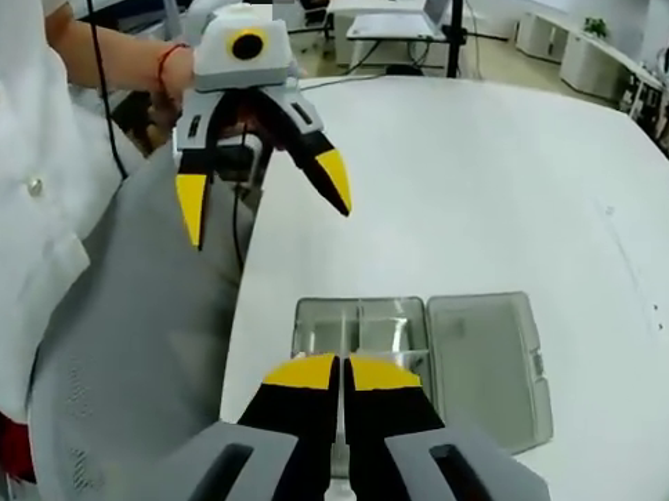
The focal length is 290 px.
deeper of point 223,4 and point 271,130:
point 271,130
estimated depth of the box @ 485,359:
0.234 m
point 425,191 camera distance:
0.395 m
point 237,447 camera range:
0.054 m
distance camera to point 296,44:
3.202 m
